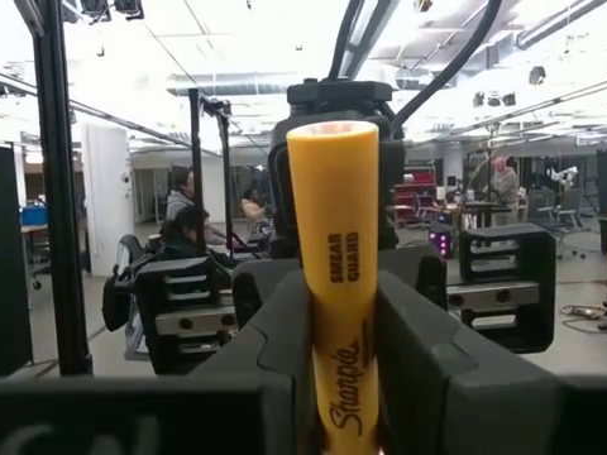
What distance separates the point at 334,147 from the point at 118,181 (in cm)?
566.0

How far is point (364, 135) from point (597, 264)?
6.30 meters

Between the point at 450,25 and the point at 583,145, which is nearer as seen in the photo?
the point at 450,25

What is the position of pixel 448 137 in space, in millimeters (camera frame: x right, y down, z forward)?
(1960, -1229, 5574)

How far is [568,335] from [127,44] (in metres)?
5.73

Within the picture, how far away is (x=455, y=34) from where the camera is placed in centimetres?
481.7

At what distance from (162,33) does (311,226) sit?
558.1 cm

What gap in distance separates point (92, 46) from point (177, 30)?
983 millimetres

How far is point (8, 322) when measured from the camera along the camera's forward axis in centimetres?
303.4

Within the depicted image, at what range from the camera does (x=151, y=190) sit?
533.4 cm

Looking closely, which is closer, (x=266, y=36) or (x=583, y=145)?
(x=266, y=36)

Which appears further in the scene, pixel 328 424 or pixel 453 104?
pixel 453 104

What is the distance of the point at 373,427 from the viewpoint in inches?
4.26

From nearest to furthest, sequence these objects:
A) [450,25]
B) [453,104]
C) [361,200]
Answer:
[361,200], [450,25], [453,104]

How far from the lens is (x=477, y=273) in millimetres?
214

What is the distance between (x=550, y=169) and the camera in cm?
540.0

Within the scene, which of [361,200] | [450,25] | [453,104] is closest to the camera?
[361,200]

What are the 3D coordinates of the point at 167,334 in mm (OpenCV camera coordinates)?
(-67, 53, 199)

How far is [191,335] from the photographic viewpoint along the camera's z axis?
0.20 m

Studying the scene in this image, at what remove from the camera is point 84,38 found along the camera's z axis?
445.4 centimetres

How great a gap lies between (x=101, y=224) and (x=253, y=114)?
2.41 m

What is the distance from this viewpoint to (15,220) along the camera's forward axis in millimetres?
3060

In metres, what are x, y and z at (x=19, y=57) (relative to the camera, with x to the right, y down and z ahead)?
(-2.687, -1.610, 3.742)
